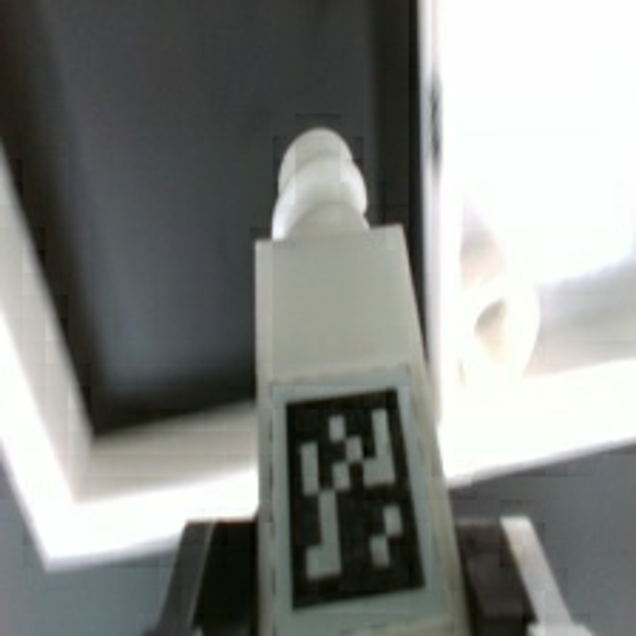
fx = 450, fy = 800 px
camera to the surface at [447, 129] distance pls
Depth: 7.4 inches.
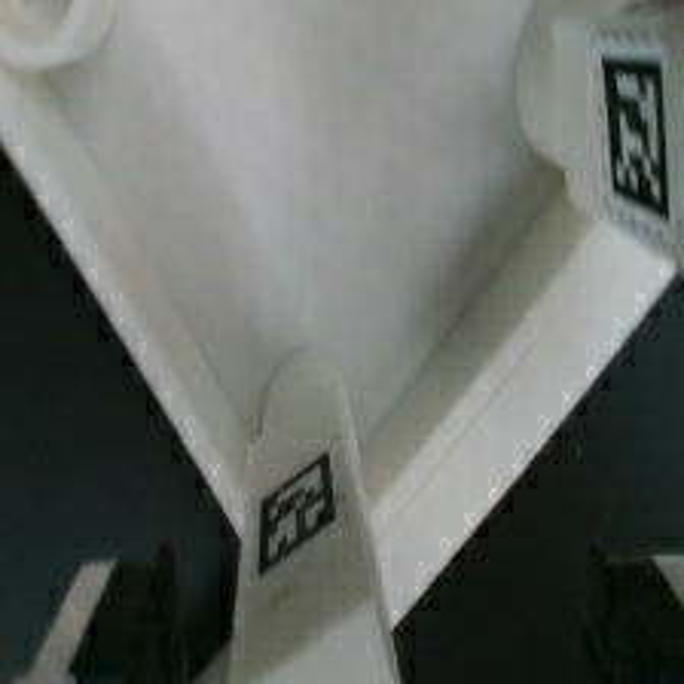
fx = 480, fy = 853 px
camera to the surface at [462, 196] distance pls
Depth: 6.9 inches.
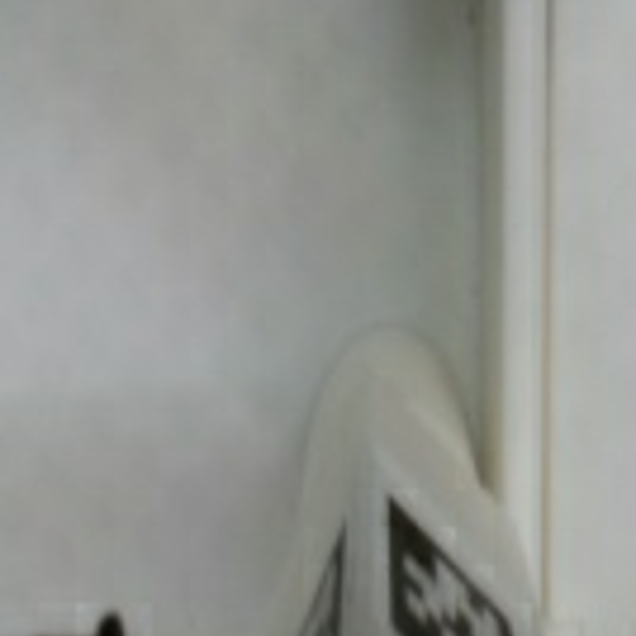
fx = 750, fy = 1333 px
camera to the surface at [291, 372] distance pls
Depth: 5.9 inches.
